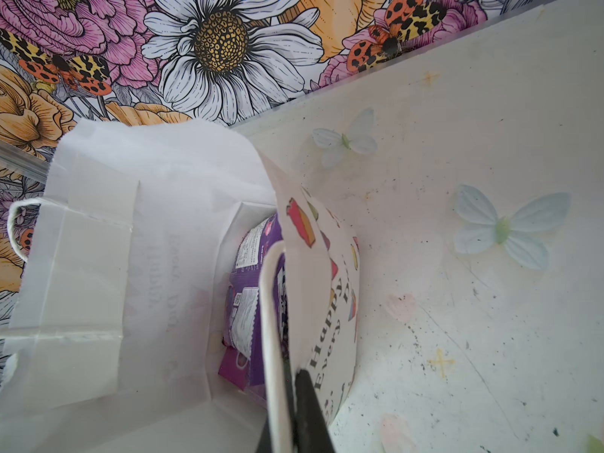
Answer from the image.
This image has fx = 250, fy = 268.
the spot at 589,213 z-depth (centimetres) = 27.2
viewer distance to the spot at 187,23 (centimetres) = 39.8
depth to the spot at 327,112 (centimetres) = 45.7
